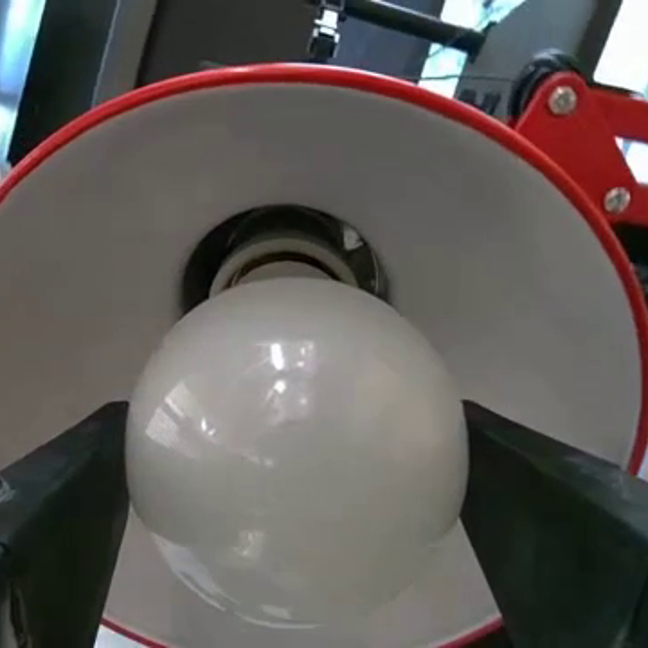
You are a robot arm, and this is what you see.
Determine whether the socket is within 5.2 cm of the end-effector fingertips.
Yes

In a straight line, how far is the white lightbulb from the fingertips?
2.4 cm

